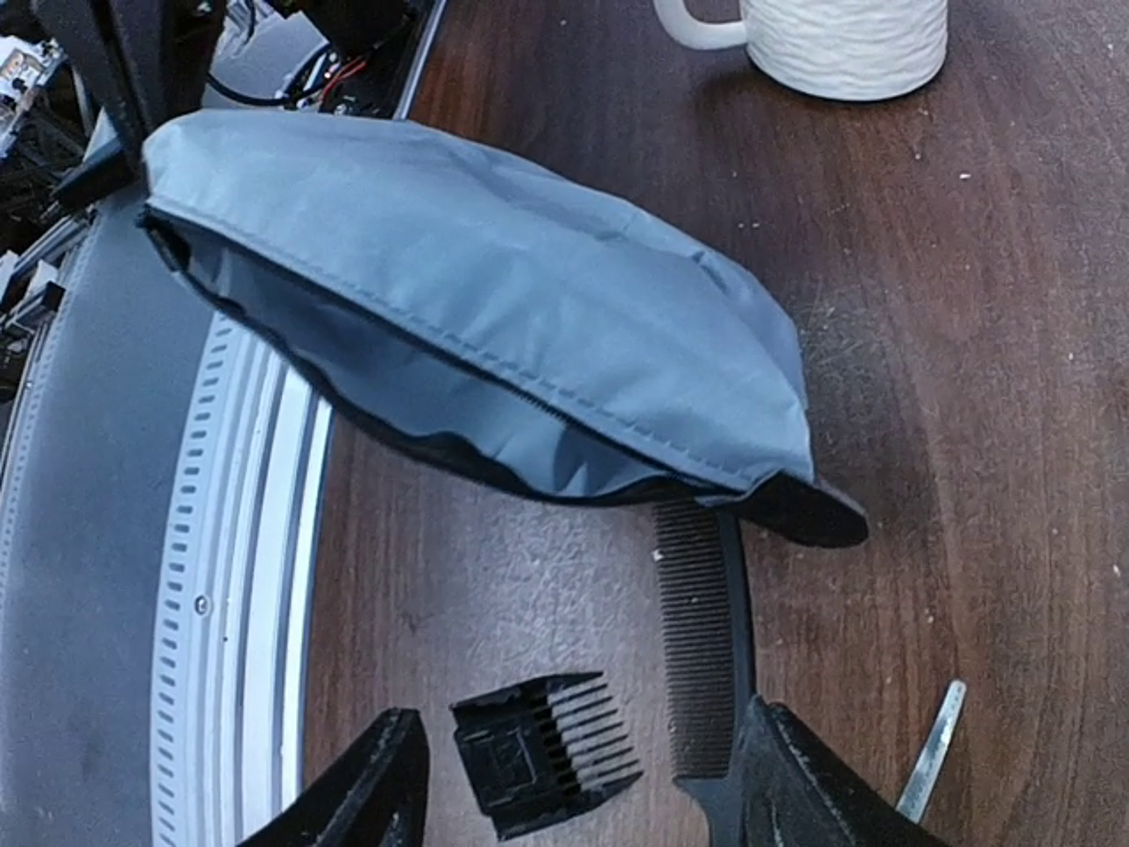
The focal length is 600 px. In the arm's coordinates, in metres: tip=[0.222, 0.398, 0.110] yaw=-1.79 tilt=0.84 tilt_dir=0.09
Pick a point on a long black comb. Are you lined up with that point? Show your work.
Long black comb: at (702, 581)
Where the gripper would land if lowered straight down: (681, 692)
Offset right in the picture ~ 0.008 m
Offset up in the picture ~ 0.037 m
Picture right, in the arm's axes = (cos(yaw), sin(yaw)) = (cos(-1.79), sin(-1.79)) = (-0.217, -0.976)
Picture up, in the arm's axes = (-sin(yaw), cos(yaw)) = (0.976, -0.217)
Move = offset right * picture right + offset up * picture up = 0.008 * (-0.217, -0.976) + 0.037 * (0.976, -0.217) = (0.034, -0.016) m
New position = tip + move = (0.222, 0.398) + (0.034, -0.016) = (0.256, 0.382) m
Distance to move = sqrt(0.034**2 + (-0.016)**2) = 0.038 m
Lined up (within 0.02 m)? 0.038 >= 0.02, so no
